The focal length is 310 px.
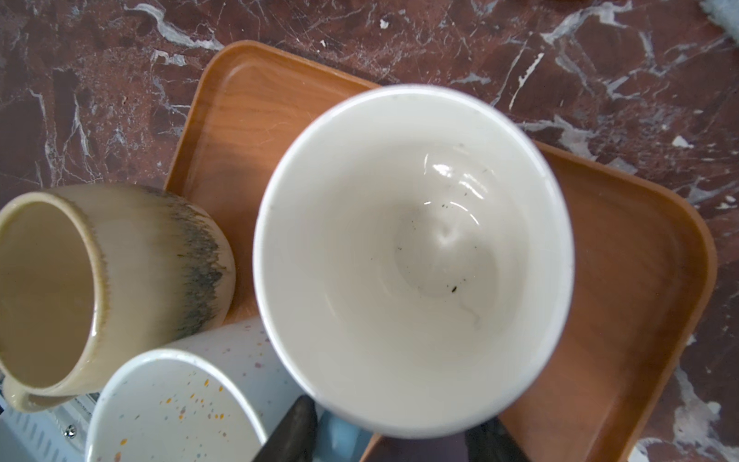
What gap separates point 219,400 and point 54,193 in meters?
0.124

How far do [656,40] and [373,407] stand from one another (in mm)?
205

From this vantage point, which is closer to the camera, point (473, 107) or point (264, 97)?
point (473, 107)

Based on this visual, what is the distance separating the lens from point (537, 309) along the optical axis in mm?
72

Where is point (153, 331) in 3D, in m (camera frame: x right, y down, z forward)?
(-0.101, 0.044, 0.153)

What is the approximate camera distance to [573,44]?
0.524 feet

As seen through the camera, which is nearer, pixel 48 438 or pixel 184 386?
pixel 184 386

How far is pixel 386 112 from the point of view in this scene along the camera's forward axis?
8.4cm

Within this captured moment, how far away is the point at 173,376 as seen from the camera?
0.475 feet

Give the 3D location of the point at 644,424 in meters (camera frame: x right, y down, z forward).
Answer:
(0.123, 0.081, 0.132)

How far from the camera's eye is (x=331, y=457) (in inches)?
3.75

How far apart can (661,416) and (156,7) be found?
1.369 ft

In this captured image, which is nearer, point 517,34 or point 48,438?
point 517,34

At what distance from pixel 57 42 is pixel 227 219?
0.249 meters

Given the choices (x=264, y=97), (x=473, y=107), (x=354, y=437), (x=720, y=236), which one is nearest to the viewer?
(x=473, y=107)

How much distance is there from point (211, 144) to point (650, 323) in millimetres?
283

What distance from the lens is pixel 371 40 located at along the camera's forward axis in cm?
19.8

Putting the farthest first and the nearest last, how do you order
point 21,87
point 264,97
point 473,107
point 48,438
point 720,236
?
1. point 21,87
2. point 48,438
3. point 264,97
4. point 720,236
5. point 473,107

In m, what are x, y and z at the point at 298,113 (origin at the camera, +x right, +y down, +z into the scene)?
(-0.046, -0.073, 0.210)

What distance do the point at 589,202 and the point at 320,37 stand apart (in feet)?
0.620

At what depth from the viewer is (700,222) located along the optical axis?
12.8 cm

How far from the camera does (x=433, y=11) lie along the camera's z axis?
18.5 centimetres

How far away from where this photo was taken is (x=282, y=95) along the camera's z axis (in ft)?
0.706
